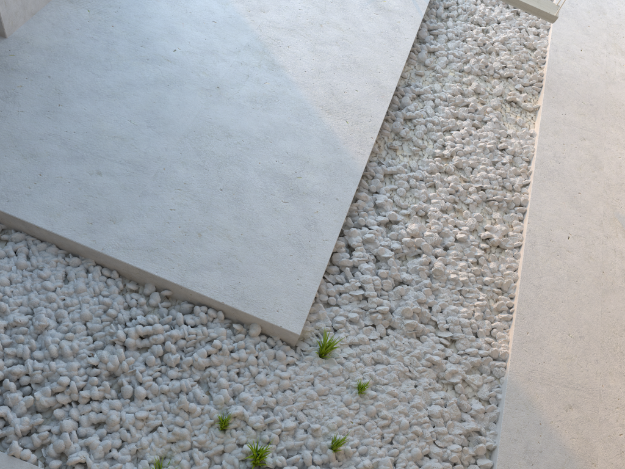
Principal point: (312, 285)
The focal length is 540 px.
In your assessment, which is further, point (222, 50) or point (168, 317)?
point (222, 50)

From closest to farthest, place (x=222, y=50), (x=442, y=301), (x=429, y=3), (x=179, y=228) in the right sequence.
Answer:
(x=179, y=228) < (x=442, y=301) < (x=222, y=50) < (x=429, y=3)

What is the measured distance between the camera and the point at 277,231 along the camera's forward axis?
2149 mm

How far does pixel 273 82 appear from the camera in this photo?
2584mm

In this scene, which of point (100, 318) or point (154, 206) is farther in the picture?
point (154, 206)

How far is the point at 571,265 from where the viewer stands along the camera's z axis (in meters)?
2.53

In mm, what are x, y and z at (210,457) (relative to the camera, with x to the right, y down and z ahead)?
(-334, 562, 1759)

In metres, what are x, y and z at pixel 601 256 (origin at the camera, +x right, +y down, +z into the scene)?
(1.40, -0.14, 2.61)

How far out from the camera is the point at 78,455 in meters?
1.62

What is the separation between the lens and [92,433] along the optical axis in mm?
1696

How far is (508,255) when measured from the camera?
2505mm

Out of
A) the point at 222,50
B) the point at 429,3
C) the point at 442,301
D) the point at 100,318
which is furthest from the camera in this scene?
the point at 429,3

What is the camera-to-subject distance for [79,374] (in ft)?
5.77

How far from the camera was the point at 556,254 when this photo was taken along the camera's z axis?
254cm

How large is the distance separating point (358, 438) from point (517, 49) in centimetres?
276

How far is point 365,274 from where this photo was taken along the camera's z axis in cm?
222

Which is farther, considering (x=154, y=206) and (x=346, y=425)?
(x=154, y=206)

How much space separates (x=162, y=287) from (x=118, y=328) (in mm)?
212

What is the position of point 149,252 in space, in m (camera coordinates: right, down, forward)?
(-0.59, -0.12, 1.97)

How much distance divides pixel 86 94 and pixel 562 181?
234 cm

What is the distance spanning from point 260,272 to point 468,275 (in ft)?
3.09

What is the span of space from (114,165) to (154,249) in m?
0.42

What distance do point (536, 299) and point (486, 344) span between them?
1.14 ft
